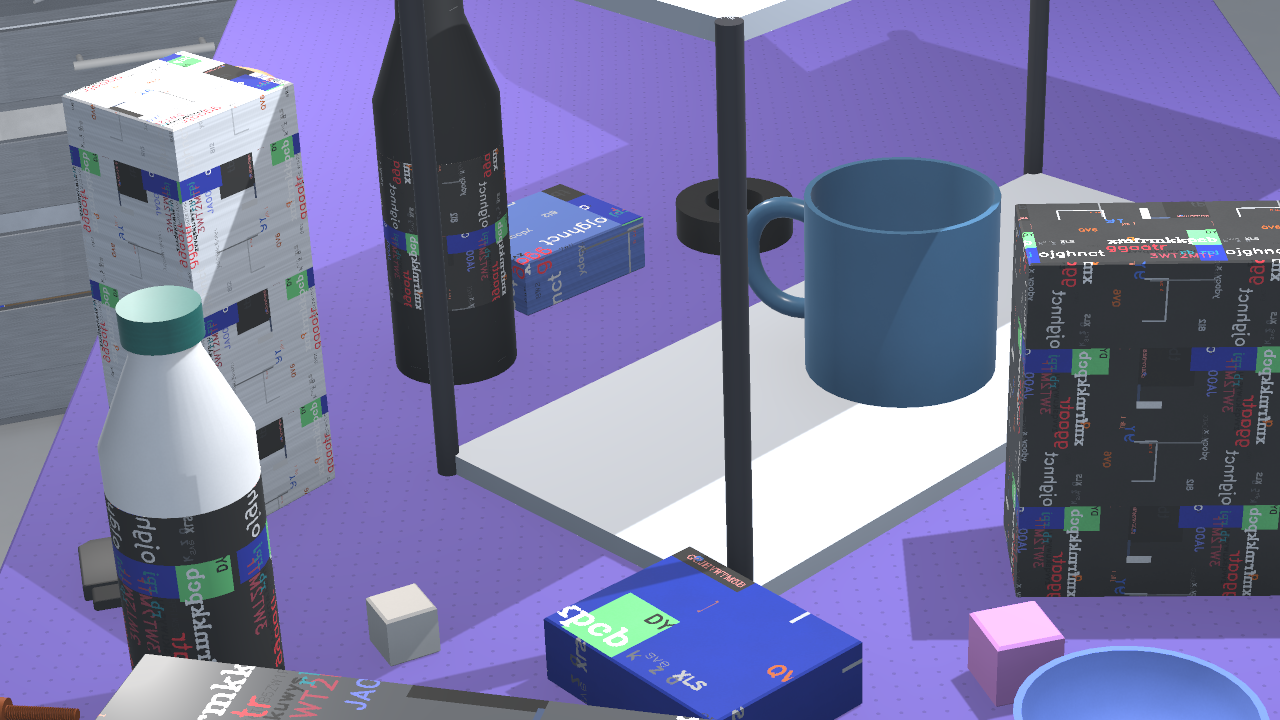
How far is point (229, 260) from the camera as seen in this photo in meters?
1.014

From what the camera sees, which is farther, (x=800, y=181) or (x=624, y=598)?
(x=800, y=181)

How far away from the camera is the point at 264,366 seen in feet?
3.435

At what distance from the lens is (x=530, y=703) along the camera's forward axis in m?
0.826

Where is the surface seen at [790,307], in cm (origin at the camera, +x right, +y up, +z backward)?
(7.2, 2.5, -117.0)

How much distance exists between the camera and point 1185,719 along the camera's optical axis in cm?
89.7

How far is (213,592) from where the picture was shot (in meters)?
0.884

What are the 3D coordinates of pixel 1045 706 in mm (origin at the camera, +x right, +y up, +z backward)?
(149, -127, -894)

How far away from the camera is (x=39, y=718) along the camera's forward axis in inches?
36.73

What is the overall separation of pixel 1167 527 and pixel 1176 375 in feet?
0.225

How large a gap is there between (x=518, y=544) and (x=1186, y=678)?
0.295 m

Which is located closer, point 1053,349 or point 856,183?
point 1053,349

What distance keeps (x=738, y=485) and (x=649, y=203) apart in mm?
439

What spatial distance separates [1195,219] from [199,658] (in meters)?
0.418

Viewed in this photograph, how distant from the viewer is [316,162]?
1442mm

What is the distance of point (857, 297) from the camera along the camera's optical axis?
43.47 inches

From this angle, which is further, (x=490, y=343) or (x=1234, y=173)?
(x=1234, y=173)
